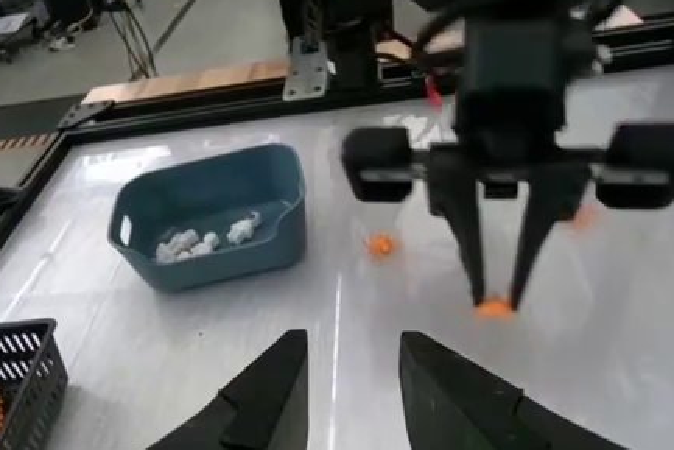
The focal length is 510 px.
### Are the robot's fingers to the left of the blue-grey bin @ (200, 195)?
No.

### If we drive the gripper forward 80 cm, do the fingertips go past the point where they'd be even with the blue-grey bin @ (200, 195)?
Yes.

